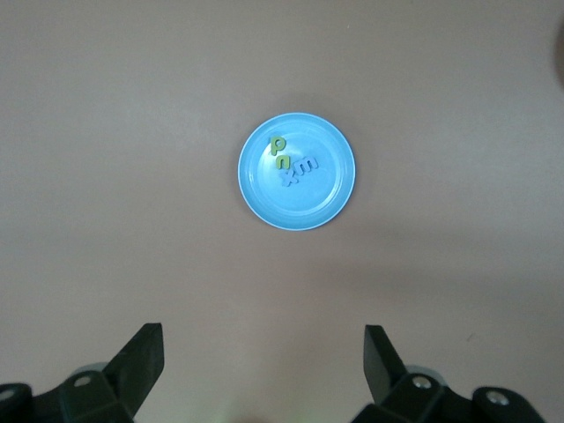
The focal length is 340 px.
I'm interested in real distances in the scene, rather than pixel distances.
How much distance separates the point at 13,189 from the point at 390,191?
0.69 m

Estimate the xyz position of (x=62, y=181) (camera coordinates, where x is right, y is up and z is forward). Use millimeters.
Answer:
(-409, 63, 622)

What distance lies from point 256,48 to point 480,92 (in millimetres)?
390

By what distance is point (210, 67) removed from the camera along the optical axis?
58.7 cm

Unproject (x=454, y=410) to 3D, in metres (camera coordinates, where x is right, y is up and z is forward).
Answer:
(0.050, -0.057, 0.099)

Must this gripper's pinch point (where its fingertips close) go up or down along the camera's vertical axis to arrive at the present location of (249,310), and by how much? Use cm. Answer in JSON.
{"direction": "down", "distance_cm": 11.7}

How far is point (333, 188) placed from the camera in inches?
23.68

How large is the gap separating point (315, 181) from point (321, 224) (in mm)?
76

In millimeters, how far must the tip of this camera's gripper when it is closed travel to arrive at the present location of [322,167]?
465

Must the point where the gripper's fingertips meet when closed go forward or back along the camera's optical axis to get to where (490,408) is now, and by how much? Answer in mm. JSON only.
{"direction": "back", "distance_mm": 72}

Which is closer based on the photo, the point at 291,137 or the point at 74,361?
the point at 291,137

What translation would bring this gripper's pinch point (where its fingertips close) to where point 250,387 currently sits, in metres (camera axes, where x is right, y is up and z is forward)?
(-0.056, -0.274, 0.499)

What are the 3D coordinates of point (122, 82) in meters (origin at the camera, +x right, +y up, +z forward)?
(-0.284, 0.233, 0.595)

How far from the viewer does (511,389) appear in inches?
25.50

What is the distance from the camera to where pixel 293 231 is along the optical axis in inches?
24.40

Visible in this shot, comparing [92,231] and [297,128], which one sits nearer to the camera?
[297,128]

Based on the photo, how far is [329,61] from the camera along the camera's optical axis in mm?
580

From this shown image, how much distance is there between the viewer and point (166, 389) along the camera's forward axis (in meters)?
0.67

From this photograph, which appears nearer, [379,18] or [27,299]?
[379,18]

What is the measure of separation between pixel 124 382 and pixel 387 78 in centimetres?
59.5

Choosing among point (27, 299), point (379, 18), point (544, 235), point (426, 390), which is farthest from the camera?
point (27, 299)

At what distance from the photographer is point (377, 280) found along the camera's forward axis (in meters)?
0.63

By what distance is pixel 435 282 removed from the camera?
0.62m

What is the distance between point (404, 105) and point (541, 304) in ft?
1.46

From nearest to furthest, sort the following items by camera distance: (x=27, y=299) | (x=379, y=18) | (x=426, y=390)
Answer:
(x=426, y=390), (x=379, y=18), (x=27, y=299)

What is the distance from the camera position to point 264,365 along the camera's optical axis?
2.154 ft

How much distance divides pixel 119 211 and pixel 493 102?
0.69 metres
